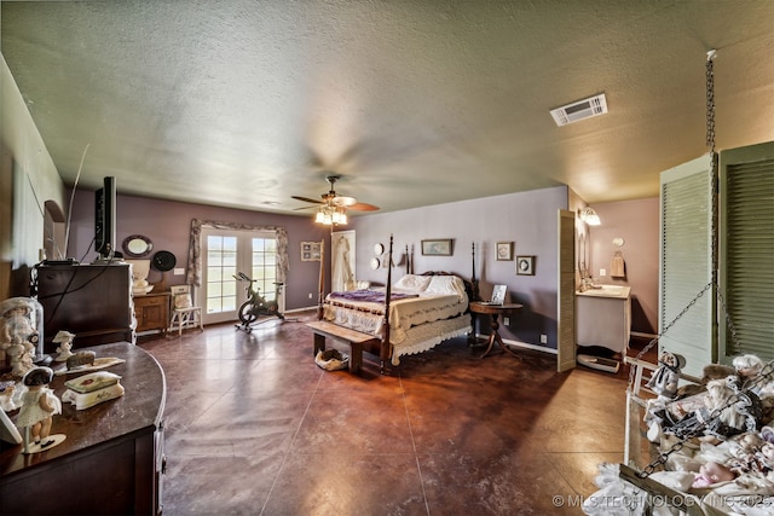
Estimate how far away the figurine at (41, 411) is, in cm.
84.5
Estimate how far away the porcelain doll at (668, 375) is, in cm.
146.8
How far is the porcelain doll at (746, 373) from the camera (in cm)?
122.6
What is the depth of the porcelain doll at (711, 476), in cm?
106.0
